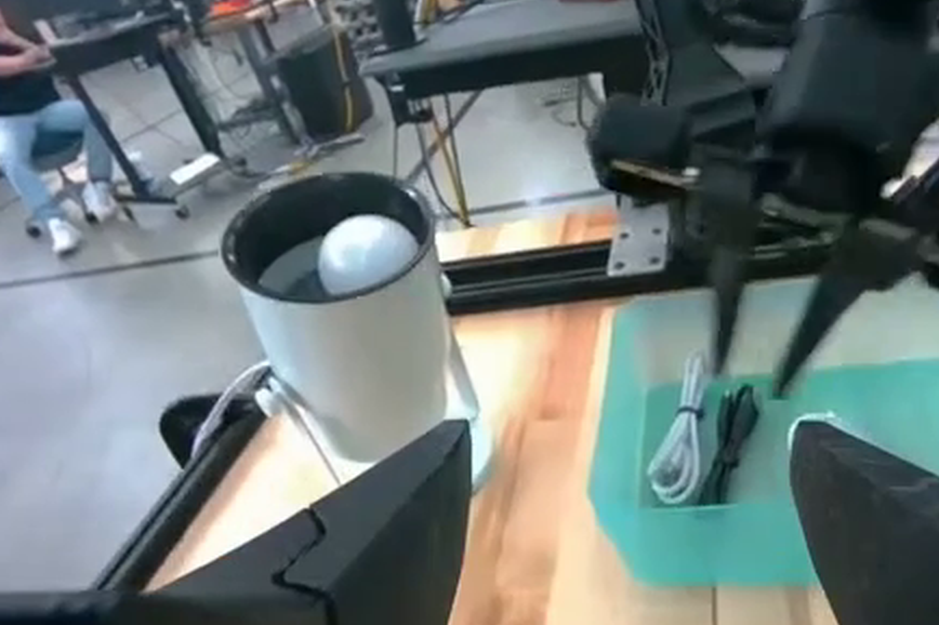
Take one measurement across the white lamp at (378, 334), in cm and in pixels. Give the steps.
Actual span ≈ 12.0 cm
Edge pixels: (269, 364), (447, 317)
Span in pixels = √((447 - 269)² + (364 - 317)²) = 184 px
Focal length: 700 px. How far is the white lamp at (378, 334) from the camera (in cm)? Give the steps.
Depth = focal length × actual span / span in pixels = 700 × 12.0 / 184 = 45.7 cm
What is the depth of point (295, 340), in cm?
43.2
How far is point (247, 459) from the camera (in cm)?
68.3
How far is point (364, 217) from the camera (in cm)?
46.4
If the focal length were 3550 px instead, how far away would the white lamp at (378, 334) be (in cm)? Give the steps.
Depth = focal length × actual span / span in pixels = 3550 × 12.0 / 184 = 231.5 cm
